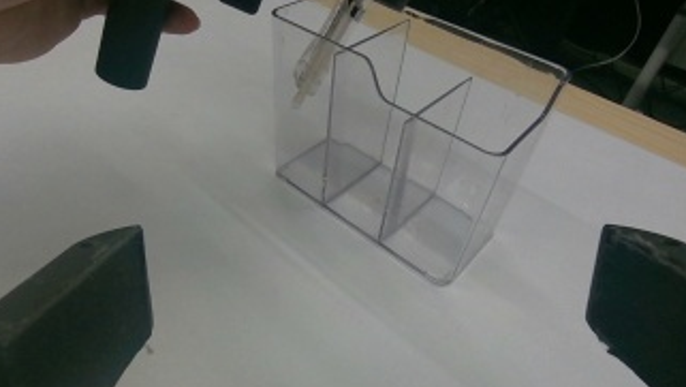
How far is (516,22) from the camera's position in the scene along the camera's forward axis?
1.69 metres

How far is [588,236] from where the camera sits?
0.28 meters

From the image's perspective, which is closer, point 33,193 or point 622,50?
point 33,193

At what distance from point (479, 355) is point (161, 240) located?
171mm

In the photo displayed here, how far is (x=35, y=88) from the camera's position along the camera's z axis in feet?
1.10

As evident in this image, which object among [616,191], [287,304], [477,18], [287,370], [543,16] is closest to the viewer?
[287,370]

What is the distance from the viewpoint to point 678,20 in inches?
52.56

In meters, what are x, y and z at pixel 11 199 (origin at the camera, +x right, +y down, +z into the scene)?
(-0.189, 0.004, 0.255)

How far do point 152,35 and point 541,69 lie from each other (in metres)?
0.17

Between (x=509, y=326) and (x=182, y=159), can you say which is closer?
(x=509, y=326)

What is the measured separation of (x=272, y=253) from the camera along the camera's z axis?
0.805ft

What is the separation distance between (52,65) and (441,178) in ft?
1.09

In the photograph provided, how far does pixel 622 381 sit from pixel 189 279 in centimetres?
20.9

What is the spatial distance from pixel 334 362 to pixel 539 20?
167.4cm

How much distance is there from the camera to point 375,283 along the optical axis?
23.7cm

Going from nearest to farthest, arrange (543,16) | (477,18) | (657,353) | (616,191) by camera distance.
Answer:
(657,353)
(616,191)
(543,16)
(477,18)

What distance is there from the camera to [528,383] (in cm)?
20.5

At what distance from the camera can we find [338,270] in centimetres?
24.1

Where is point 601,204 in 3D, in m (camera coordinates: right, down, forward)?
(0.163, 0.007, 0.299)

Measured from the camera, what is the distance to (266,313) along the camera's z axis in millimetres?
218

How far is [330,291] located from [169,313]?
77 millimetres

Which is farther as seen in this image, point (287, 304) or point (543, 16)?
point (543, 16)

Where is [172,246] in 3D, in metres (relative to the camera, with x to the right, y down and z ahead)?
(-0.091, 0.028, 0.242)
